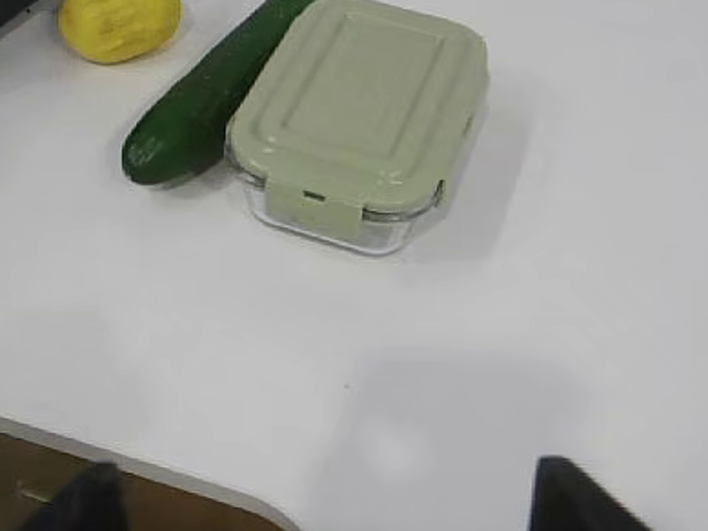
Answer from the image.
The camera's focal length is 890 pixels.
Query: Splitting the image down the middle, would the left piece hold less or more of the lemon than the right piece?
Result: more
Query: To protect a centred gripper from the lemon, on which side should a bumper pad go, right or left?
Result: left
Query: When a scanner sweeps this picture from top to bottom, does it reach the cucumber later than the lemon?
Result: yes
Query: A hand reaching in from which edge of the photo is less likely to knock the cucumber, right or left?
Result: right
